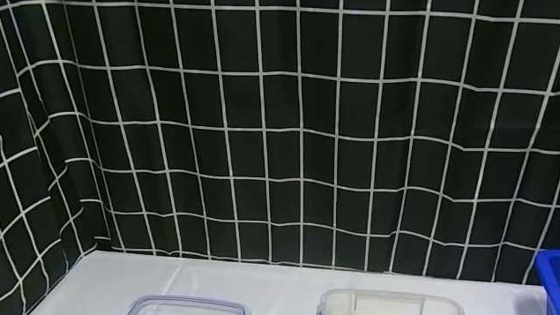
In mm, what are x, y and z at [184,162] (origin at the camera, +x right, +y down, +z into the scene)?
(-143, 11, 696)

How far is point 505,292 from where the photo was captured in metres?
0.662

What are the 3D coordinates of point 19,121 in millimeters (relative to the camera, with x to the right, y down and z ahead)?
(-318, -46, 584)

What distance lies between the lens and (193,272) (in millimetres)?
725

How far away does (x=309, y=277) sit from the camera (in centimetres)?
72.0

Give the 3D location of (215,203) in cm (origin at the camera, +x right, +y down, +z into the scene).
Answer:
(-10.0, 8.1, 71.5)

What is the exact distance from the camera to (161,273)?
72.9 centimetres

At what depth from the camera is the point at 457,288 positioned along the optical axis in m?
0.672

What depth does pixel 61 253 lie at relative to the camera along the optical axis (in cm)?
70.1

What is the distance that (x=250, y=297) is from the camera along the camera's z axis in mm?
666

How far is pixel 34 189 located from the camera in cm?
63.2

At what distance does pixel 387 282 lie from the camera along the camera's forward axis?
705 millimetres
